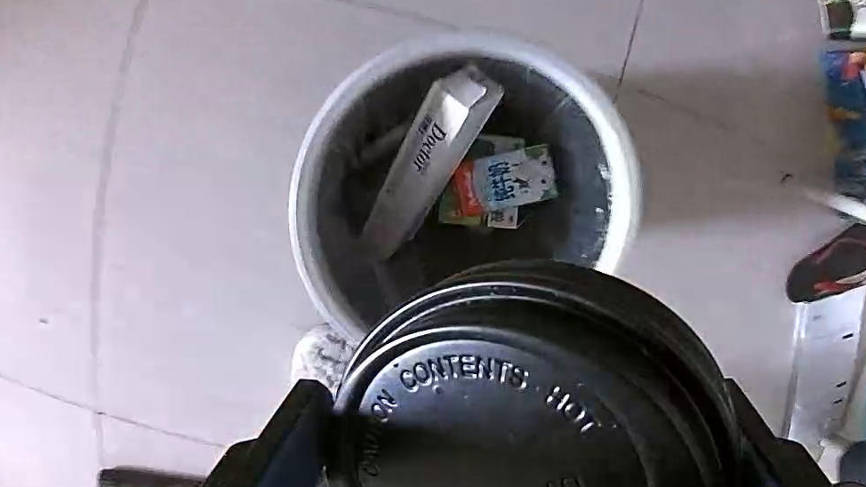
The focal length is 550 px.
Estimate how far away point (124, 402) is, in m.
0.58
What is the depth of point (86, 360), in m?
0.56
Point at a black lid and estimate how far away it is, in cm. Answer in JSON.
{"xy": [524, 469], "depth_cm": 8.3}
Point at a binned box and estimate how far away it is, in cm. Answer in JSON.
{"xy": [435, 158], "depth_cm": 41.6}
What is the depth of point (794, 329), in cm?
85.7
